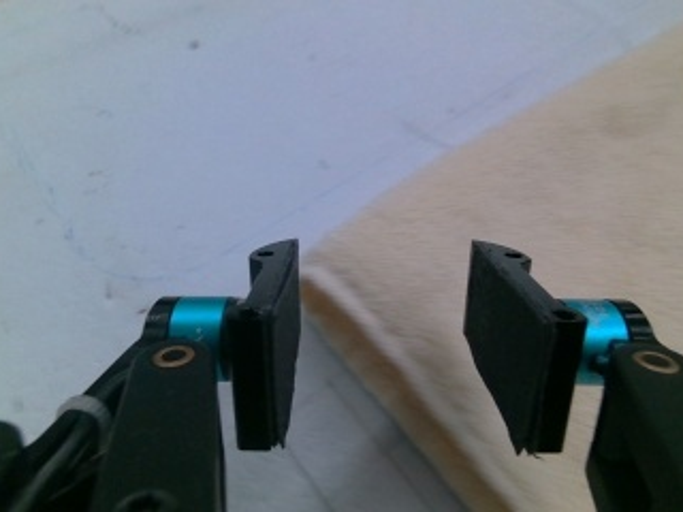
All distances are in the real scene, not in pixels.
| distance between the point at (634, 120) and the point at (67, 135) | 24 cm. |
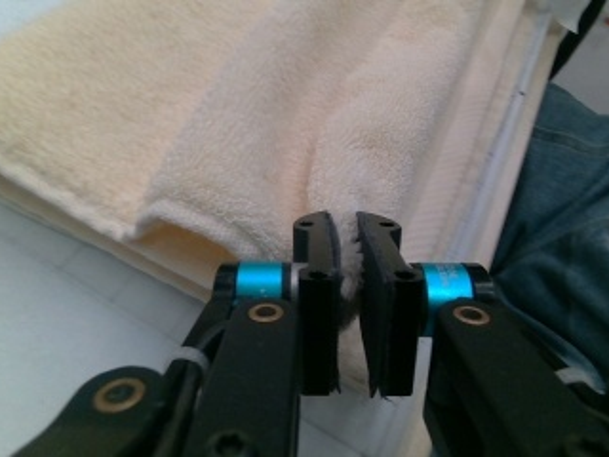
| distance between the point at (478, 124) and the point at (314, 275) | 15 cm. |
